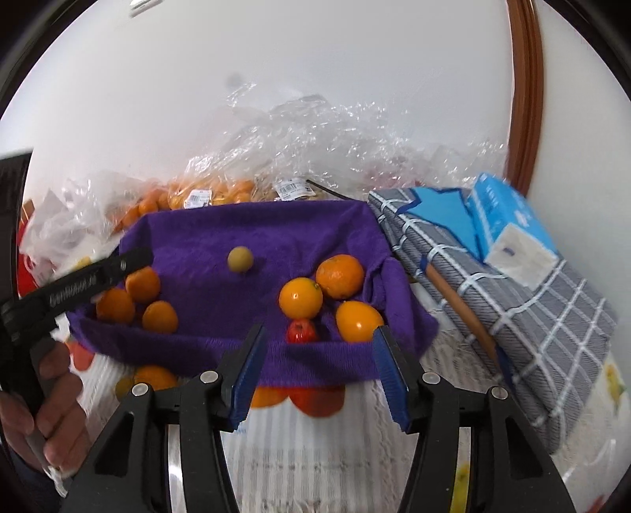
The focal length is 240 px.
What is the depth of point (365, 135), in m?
0.366
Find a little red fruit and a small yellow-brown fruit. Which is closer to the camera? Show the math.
Little red fruit: at (301, 330), depth ≈ 16.7 cm
Small yellow-brown fruit: at (239, 259), depth ≈ 22.8 cm
Compare the depths: 16.7 < 22.8
Closer: little red fruit
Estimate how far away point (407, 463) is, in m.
0.107
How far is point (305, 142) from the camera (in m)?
0.363
